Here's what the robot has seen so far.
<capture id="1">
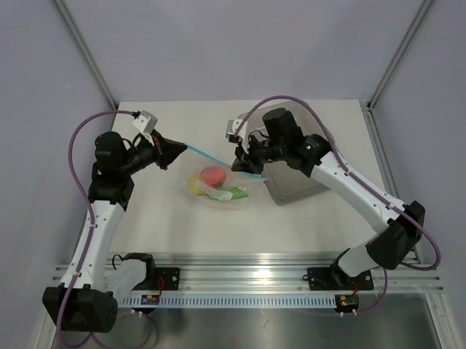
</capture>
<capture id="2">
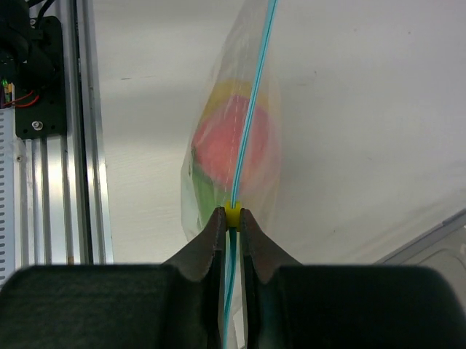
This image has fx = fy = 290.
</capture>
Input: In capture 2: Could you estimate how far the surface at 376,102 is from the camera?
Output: 447 mm
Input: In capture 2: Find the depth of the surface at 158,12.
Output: 467 mm
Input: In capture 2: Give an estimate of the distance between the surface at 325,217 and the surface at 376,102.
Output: 204 mm
